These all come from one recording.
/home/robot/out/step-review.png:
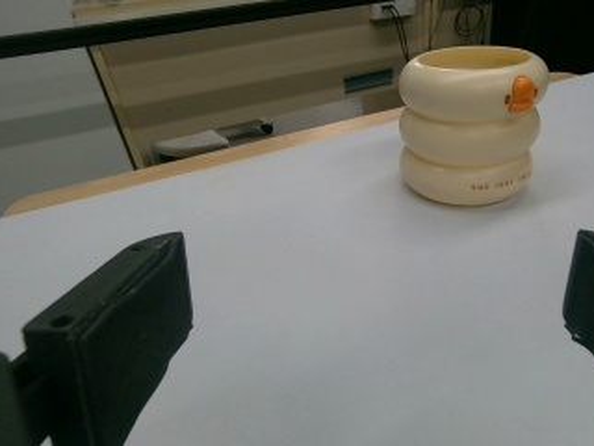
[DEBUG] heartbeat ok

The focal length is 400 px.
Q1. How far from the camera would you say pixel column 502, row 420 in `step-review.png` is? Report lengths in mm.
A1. 156 millimeters

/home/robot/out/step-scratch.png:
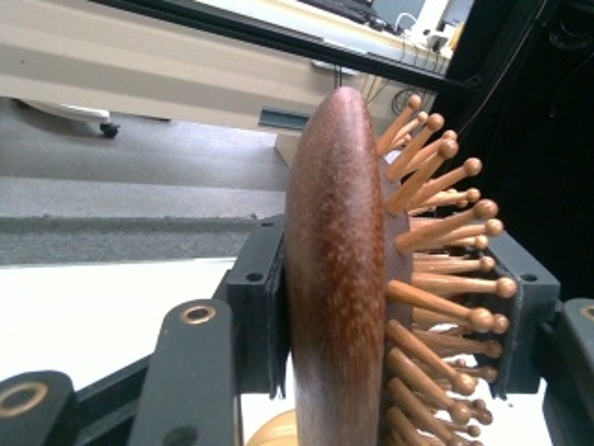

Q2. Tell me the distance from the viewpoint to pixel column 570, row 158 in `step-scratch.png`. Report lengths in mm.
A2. 1145 millimeters

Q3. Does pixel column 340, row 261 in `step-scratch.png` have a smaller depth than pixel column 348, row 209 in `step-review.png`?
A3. yep

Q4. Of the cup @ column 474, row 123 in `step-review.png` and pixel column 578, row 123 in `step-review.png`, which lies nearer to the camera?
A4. the cup @ column 474, row 123 in `step-review.png`

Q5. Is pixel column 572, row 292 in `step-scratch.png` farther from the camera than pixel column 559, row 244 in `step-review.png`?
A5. yep

